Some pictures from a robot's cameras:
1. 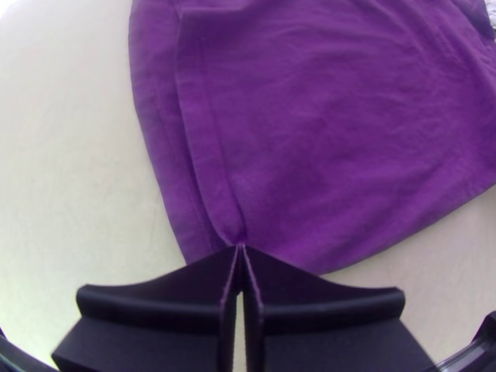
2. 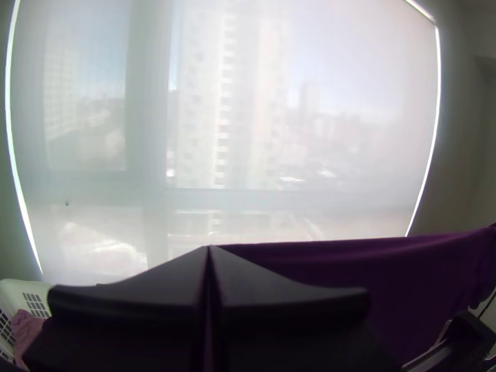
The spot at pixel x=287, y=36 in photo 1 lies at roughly 0.140 metres from the camera.
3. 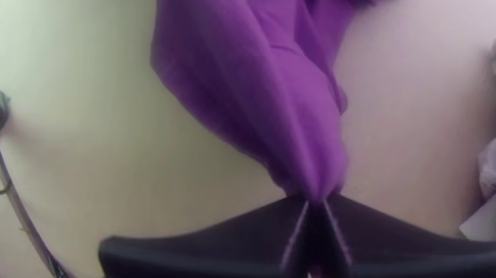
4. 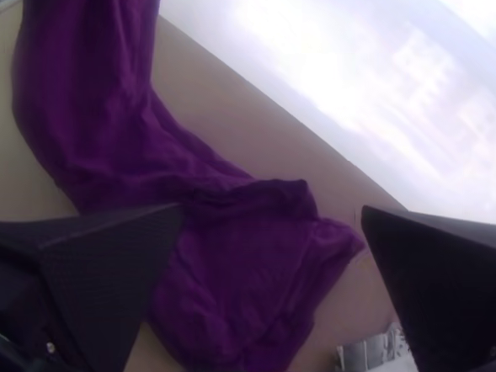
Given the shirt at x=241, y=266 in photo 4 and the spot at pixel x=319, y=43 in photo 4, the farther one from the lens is the spot at pixel x=319, y=43 in photo 4.
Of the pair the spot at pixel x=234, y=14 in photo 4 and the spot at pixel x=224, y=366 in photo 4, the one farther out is the spot at pixel x=234, y=14 in photo 4.
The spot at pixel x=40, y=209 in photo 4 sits 0.292 metres from the camera.
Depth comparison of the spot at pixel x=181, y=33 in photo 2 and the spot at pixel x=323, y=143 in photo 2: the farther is the spot at pixel x=323, y=143 in photo 2.
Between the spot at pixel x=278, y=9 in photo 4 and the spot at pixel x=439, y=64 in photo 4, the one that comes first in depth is the spot at pixel x=439, y=64 in photo 4.
